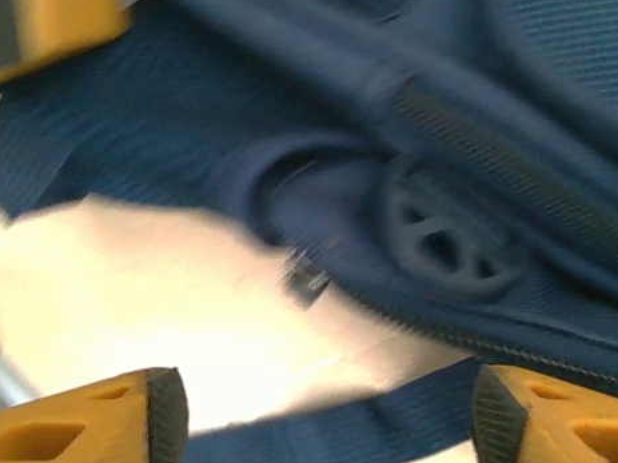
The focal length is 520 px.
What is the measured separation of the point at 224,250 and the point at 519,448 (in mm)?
157

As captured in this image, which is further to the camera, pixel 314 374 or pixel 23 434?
pixel 314 374

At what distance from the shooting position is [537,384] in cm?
8.2

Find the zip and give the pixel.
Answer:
(515, 180)

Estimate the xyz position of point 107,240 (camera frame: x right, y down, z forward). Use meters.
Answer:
(-0.088, 0.004, 0.231)

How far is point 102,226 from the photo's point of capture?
233 mm

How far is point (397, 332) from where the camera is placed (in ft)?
0.64

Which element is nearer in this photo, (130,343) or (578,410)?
(578,410)

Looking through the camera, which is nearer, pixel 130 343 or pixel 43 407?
pixel 43 407

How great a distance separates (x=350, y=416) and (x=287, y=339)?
0.121 feet

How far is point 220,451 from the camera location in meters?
0.20

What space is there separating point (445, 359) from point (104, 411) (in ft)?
0.46

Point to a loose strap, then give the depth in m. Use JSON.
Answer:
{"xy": [303, 443], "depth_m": 0.195}

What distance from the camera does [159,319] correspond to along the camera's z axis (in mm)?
219

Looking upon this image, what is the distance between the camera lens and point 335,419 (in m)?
0.20

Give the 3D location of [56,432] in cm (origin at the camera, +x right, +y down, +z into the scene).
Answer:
(-3.5, 2.8, 7.5)

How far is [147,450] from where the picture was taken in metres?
0.08

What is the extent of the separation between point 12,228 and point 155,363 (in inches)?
3.81

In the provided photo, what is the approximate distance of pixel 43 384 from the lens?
227 mm
